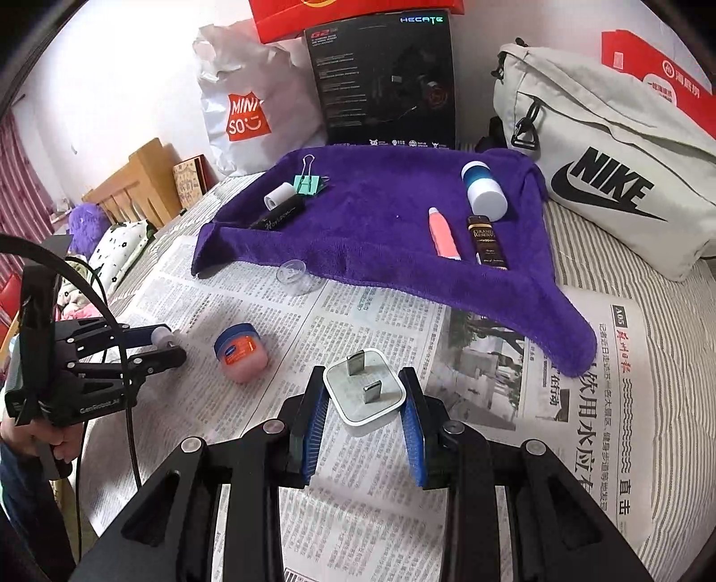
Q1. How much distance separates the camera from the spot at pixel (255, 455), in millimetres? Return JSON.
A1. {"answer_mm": 63}

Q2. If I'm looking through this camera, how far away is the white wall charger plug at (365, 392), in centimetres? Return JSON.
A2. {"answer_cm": 9.3}

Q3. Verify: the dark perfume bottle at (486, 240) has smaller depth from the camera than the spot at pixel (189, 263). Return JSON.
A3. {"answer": true}

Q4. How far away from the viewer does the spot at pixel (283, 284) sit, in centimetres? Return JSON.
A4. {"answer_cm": 22.8}

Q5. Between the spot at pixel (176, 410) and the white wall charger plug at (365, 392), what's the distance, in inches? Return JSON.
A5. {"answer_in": 6.6}

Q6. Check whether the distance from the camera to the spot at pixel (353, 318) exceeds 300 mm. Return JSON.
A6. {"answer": false}

